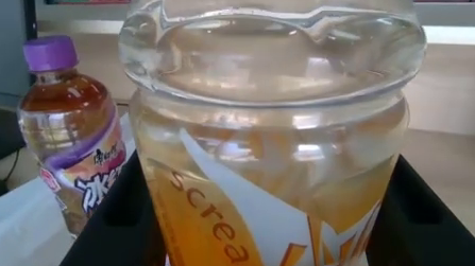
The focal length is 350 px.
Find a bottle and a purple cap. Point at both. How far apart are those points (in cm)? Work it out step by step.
Bottle: at (70, 128), depth: about 20.1 cm
Purple cap: at (49, 50), depth: about 19.7 cm
Difference across the image: about 4.6 cm
Depth difference = 20.1 - 19.7 = 0.4 cm
Total distance = sqrt(difference across the image^2 + depth difference^2) = sqrt(4.6^2 + 0.4^2) = 4.6 cm
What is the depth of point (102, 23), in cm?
47.8
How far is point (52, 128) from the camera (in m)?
0.20
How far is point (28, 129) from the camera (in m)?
0.20
